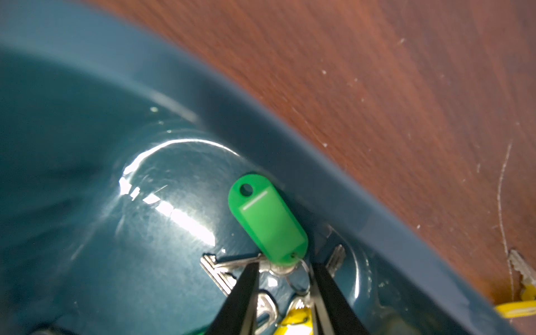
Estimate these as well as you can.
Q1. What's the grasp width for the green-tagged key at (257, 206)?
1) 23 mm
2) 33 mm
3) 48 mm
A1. 1)

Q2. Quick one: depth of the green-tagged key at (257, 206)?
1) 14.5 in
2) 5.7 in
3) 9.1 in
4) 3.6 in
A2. 4)

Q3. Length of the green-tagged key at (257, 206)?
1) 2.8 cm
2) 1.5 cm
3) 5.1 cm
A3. 3)

